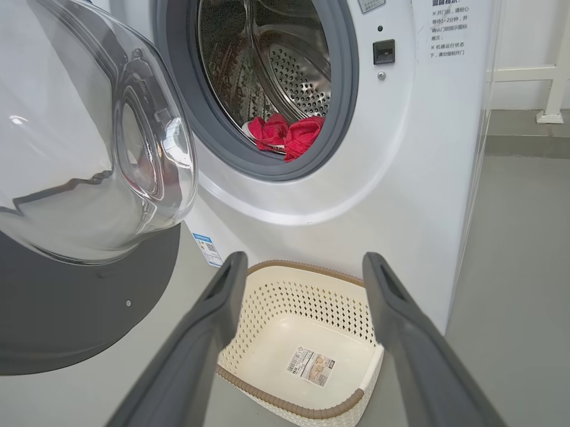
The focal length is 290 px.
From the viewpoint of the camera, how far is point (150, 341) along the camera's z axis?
64.6cm

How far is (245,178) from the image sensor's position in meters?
0.535

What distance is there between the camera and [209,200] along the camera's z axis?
1.969 feet

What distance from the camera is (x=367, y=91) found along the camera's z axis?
325 millimetres

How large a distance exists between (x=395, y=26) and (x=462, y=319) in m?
0.486

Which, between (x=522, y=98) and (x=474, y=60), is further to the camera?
(x=522, y=98)

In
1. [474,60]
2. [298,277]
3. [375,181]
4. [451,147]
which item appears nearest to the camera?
[474,60]

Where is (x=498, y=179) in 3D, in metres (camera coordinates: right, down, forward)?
(0.597, -0.094, 0.787)

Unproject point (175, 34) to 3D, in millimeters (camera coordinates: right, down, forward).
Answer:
(-169, -276, 447)

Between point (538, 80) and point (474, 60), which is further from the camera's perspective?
point (538, 80)

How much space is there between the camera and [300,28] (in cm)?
59.0

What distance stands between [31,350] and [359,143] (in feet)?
1.264

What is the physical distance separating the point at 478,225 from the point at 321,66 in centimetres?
51.6

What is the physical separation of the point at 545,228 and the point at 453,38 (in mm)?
602

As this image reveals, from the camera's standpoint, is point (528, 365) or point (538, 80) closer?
point (528, 365)

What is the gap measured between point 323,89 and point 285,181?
293 mm

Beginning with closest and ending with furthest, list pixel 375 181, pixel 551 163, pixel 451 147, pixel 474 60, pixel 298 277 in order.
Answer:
1. pixel 474 60
2. pixel 451 147
3. pixel 375 181
4. pixel 298 277
5. pixel 551 163

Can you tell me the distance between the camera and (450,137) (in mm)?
288

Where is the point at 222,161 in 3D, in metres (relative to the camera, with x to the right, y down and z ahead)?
(-0.115, -0.096, 0.539)

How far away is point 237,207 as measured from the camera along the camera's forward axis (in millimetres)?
569

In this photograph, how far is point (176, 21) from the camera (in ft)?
1.427

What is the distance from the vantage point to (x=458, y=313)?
517mm

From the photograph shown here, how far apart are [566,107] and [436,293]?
92.9cm
